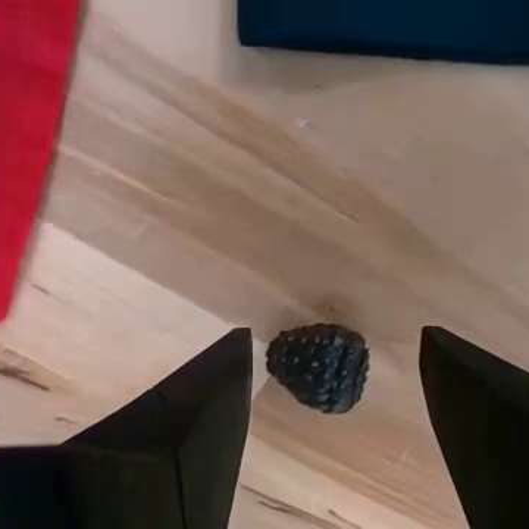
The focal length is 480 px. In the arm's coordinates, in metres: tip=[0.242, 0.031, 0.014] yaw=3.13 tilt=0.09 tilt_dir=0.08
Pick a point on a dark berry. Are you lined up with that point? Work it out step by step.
Dark berry: at (318, 365)
Spot straight below the gripper: (344, 302)
Error right in the image ≈ -0.006 m
Error up in the image ≈ -0.011 m
Image right, in the arm's axes = (cos(yaw), sin(yaw)) = (cos(3.13), sin(3.13)) = (-1.000, 0.012)
Image up, in the arm's axes = (-sin(yaw), cos(yaw)) = (-0.012, -1.000)
Move = error right · image right + error up · image up = -0.006 · (-1.000, 0.012) + (-0.011) · (-0.012, -1.000) = (0.006, 0.011) m
Target = tip + move = (0.242, 0.031) + (0.006, 0.011) = (0.248, 0.042) m
Distance to move = √(0.006² + 0.011²) = 0.013 m
Lined up (within 0.02 m)? 0.013 < 0.02, so yes
